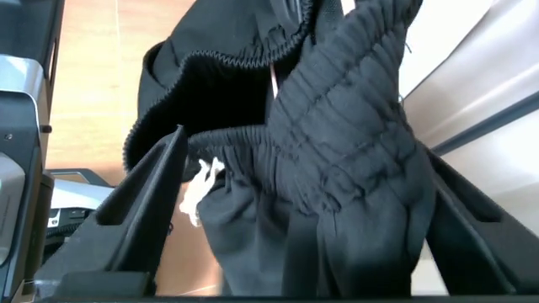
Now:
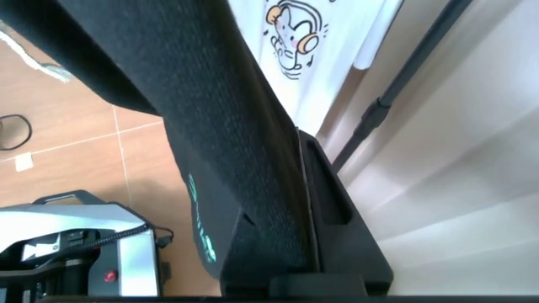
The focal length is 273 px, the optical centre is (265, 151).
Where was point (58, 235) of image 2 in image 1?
[58, 210]
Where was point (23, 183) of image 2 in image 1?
hidden
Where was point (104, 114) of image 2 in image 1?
[108, 91]
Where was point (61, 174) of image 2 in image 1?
[57, 145]
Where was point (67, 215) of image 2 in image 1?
[72, 192]
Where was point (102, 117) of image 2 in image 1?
[106, 93]
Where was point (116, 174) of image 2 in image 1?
[114, 155]
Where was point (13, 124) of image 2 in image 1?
hidden
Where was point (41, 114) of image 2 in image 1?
hidden
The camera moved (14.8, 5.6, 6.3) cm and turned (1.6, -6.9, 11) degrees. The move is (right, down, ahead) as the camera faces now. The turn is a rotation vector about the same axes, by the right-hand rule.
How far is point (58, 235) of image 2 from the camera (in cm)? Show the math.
Same point in image 1: (58, 210)
Lens distortion: small
Corrected for the turn = (58, 210) rotated by (-1.6, 6.9, -11) degrees = (118, 246)
Disparity in x = 118 − 58 = 60 px
Pixels from centre = 118 − 265 = -147 px
Depth = (focal length × move right − pixels from centre × move ahead) / disparity = (273 × 14.8 − (-147) × 6.3) / 60 = (4040.4 − (-926.1)) / 60 = 4966.5 / 60 = 82.8 cm
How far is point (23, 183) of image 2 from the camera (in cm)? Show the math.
Same point in image 1: hidden, so can't triangulate
Estimated depth ≈ 106.4 cm
